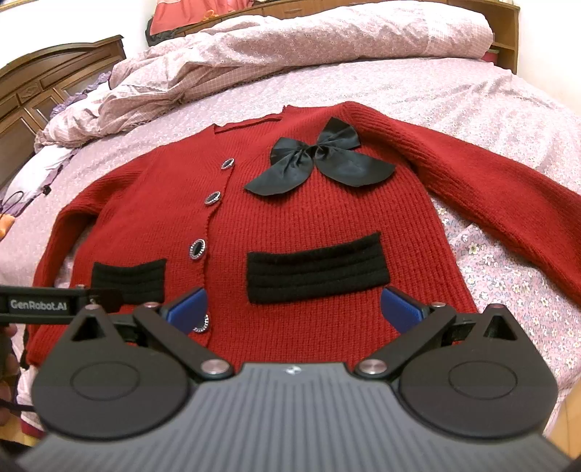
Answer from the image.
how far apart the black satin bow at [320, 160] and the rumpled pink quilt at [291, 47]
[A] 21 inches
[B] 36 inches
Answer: A
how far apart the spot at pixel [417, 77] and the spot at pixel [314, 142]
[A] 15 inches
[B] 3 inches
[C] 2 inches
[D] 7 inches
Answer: A
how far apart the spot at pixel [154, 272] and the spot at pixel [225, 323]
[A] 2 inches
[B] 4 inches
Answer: B
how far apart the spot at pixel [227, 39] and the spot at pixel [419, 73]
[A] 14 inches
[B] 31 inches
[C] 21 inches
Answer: C
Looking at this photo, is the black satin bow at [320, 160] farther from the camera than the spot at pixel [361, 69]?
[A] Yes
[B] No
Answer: B
